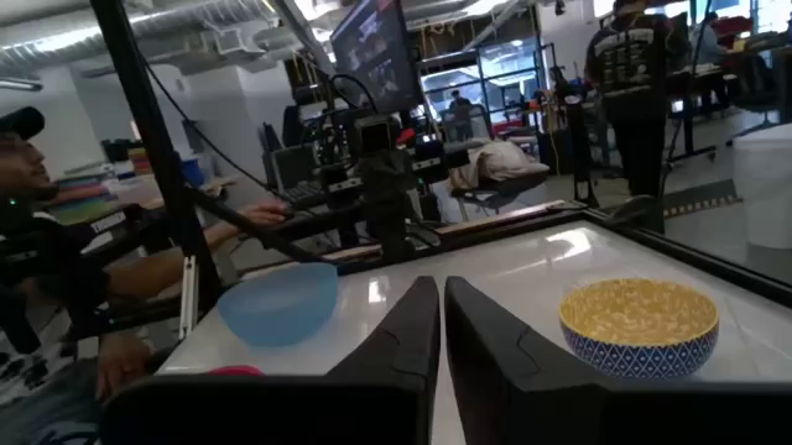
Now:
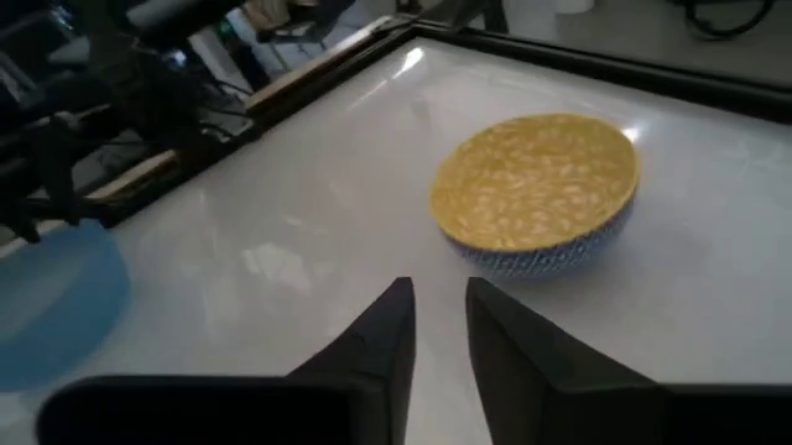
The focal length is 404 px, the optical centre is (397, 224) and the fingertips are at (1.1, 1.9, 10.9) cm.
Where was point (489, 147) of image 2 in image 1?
[613, 293]
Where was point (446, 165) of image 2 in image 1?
[577, 292]
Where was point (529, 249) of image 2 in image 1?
[620, 344]
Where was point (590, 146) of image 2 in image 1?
[692, 310]
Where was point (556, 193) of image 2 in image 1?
[660, 340]
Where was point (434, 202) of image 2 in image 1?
[563, 310]
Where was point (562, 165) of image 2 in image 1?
[669, 321]
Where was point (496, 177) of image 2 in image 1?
[615, 316]
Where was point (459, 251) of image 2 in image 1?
[569, 339]
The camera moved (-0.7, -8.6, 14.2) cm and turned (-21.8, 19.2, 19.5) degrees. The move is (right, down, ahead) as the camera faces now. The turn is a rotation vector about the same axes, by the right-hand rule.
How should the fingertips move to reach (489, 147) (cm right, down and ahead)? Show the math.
Same point in image 1: (613, 293)
Lens distortion: small
With the camera's turn undone = (613, 293) rotated by (21.8, -19.2, -19.5) degrees = (450, 91)
Shift in y = 91 - 147 = -56 px
Pixels from centre = 91 - 224 = -133 px
Depth = (focal length × move down - pixels from centre × move ahead) / shift = (404 × (-8.6) - (-133) × 14.2) / (-56) = (-3474.4 - (-1888.6)) / (-56) = -1585.8 / (-56) = 28.3 cm
Right of the camera = (x - centre x) × depth / focal length = (489 - 397) × 28.3 / 404 = 6.4 cm
Down from the camera = (y - centre y) × depth / focal length = (147 - 224) × 28.3 / 404 = -5.4 cm
Offset = (right, down, depth) - fingertips = (6.4, -5.4, 28.3) - (1.1, 1.9, 10.9) = (5.3, -7.3, 17.4) cm
Is that point where the fingertips would close? no
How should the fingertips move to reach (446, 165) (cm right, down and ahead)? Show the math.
Same point in image 1: (577, 292)
Lens distortion: small
With the camera's turn undone = (577, 292) rotated by (21.8, -19.2, -19.5) degrees = (421, 100)
Shift in y = 100 - 165 = -65 px
Pixels from centre = 100 - 224 = -124 px
Depth = (focal length × move down - pixels from centre × move ahead) / shift = (404 × (-8.6) - (-124) × 14.2) / (-65) = (-3474.4 - (-1760.8)) / (-65) = -1713.6 / (-65) = 26.4 cm
Right of the camera = (x - centre x) × depth / focal length = (446 - 397) × 26.4 / 404 = 3.2 cm
Down from the camera = (y - centre y) × depth / focal length = (165 - 224) × 26.4 / 404 = -3.9 cm
Offset = (right, down, depth) - fingertips = (3.2, -3.9, 26.4) - (1.1, 1.9, 10.9) = (2.1, -5.8, 15.5) cm
Is that point where the fingertips would close? no
